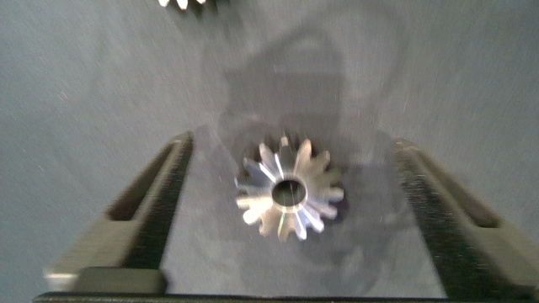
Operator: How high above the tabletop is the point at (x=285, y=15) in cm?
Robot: 0.0 cm
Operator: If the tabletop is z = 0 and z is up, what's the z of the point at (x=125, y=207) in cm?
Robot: 7.0 cm
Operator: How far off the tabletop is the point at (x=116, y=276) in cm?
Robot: 9.3 cm
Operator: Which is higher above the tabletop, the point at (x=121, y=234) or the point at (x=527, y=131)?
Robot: the point at (x=121, y=234)
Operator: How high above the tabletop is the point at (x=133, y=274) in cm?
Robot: 9.2 cm
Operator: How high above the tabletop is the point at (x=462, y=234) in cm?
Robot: 7.6 cm
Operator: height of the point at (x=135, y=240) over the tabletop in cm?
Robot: 8.2 cm
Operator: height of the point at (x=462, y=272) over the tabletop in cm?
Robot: 7.9 cm
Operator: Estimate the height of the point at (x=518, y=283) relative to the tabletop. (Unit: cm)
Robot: 9.2 cm
